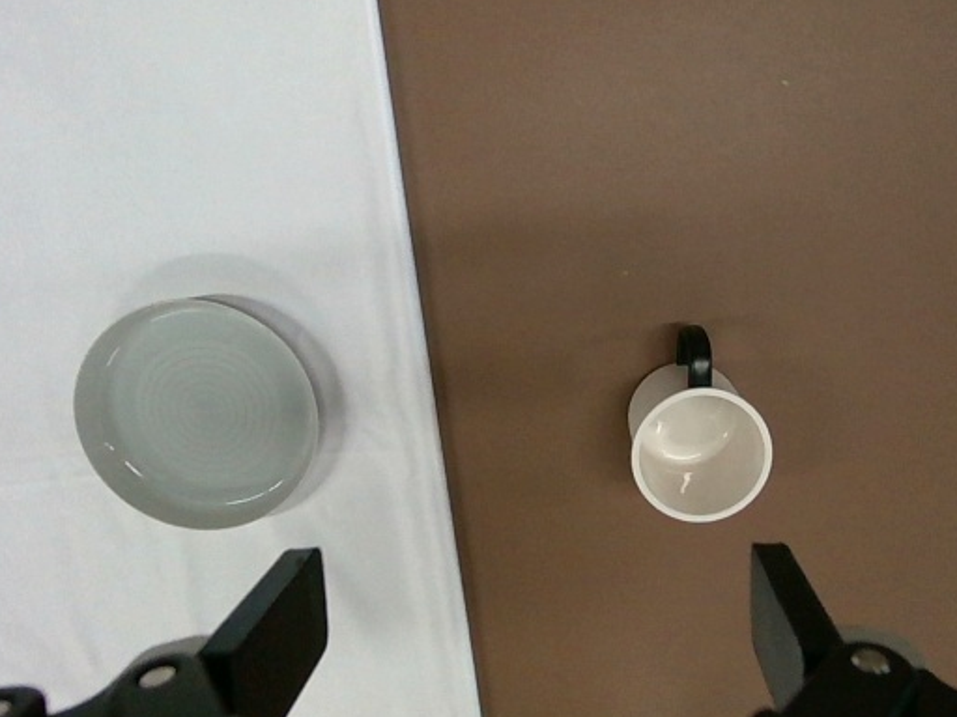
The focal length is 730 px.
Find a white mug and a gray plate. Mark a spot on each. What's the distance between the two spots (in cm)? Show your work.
White mug: pixel (698, 454), depth ≈ 56.0 cm
Gray plate: pixel (200, 409), depth ≈ 55.4 cm
Gap in the image plane ≈ 38.5 cm
Depth gap = 56.0 − 55.4 = 0.6 cm
Total distance = √(gap in the image plane² + depth gap²) = √(38.5² + 0.6²) = 38.5 cm
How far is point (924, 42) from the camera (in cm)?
50.9
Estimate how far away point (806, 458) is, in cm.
56.9
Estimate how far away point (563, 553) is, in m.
0.583
